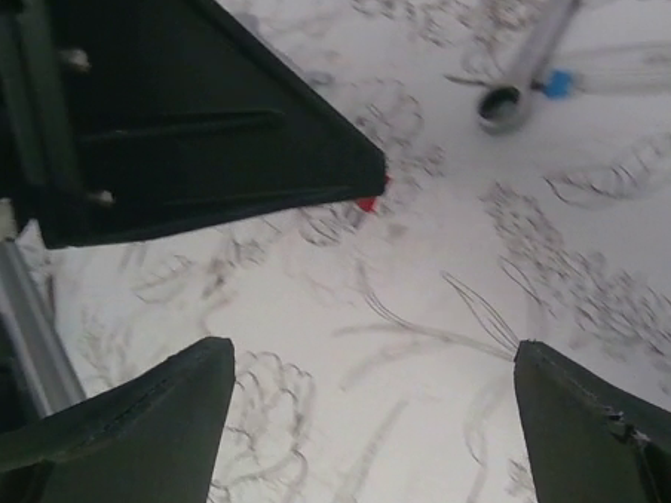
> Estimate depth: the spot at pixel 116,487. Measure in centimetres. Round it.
The camera is 9 cm from the spot at pixel 116,487.
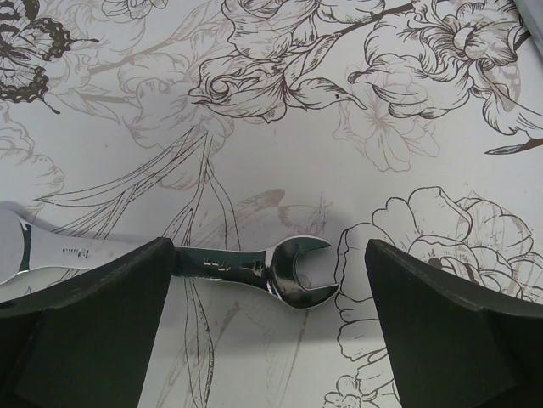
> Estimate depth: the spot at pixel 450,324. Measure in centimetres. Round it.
The camera is 8 cm from the spot at pixel 450,324.
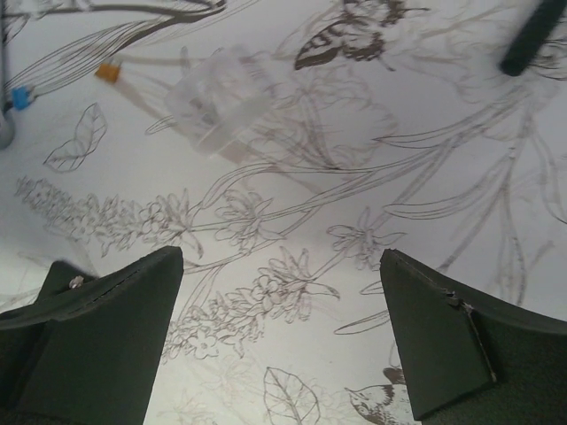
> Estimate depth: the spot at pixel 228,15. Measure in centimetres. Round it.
The camera is 26 cm from the spot at pixel 228,15.
